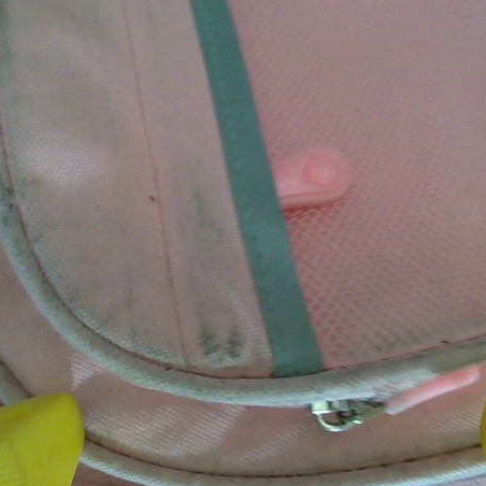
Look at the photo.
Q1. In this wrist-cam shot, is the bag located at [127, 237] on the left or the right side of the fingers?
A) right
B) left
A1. B

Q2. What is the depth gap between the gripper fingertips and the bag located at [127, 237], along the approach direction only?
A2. 0.019 m.

